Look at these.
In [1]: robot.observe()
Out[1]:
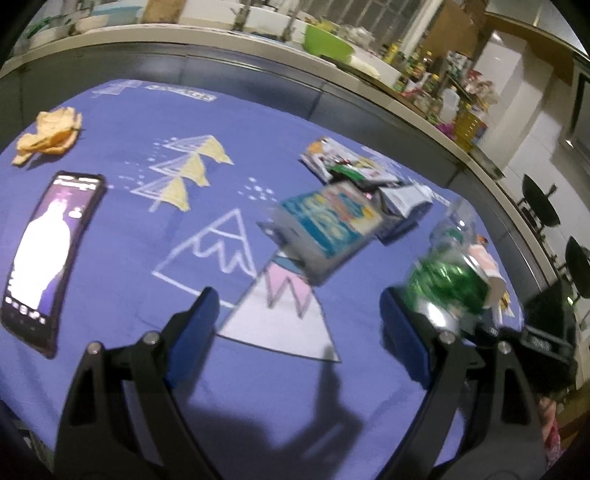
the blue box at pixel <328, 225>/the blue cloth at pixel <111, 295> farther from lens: the blue box
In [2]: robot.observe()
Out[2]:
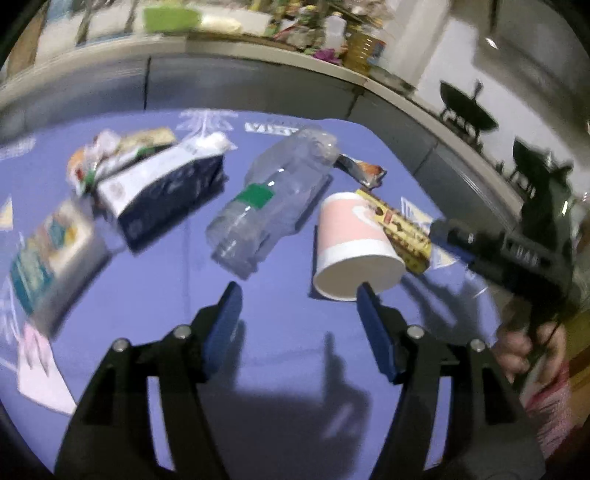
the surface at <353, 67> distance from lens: 856 mm
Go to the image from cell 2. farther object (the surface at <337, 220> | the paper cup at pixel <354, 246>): the surface at <337, 220>
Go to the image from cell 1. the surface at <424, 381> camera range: 60 mm
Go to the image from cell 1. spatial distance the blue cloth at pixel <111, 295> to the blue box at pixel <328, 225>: 175 mm
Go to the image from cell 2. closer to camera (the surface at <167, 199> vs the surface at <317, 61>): the surface at <167, 199>
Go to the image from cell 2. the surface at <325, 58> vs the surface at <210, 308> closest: the surface at <210, 308>
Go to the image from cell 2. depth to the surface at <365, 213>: 184 mm
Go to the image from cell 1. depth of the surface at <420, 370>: 65 mm
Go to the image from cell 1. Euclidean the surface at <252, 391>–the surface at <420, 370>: 101 mm
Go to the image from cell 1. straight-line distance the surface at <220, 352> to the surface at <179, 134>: 251 mm
